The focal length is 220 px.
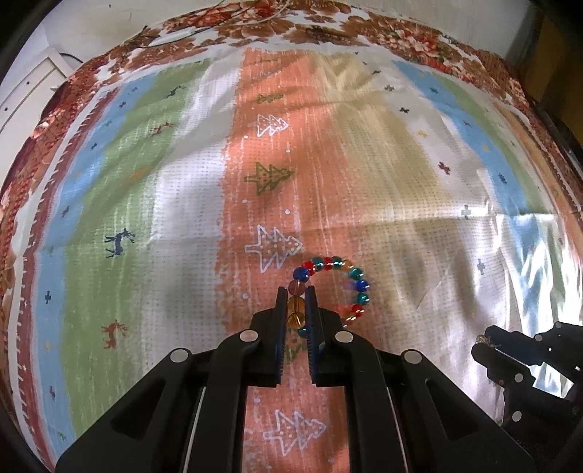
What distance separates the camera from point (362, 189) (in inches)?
7.35

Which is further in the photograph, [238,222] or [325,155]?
[325,155]

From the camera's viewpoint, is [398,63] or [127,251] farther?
[398,63]

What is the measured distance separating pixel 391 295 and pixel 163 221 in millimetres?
195

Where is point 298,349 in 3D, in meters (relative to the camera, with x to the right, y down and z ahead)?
(0.002, 0.073, 0.137)

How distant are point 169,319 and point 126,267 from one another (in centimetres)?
6.3

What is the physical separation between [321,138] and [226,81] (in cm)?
18.8

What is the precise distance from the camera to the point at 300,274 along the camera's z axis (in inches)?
5.14

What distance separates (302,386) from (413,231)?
0.492ft

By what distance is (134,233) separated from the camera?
16.1 centimetres

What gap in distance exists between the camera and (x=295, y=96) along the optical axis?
0.808 feet

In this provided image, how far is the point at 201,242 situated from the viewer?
0.163 meters

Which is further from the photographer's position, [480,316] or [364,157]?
[364,157]

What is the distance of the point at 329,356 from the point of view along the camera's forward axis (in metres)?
0.071

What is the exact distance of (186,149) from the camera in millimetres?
202

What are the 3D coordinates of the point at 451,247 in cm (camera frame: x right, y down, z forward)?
(14.1, 0.7, 16.7)

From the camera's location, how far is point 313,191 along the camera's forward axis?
186mm
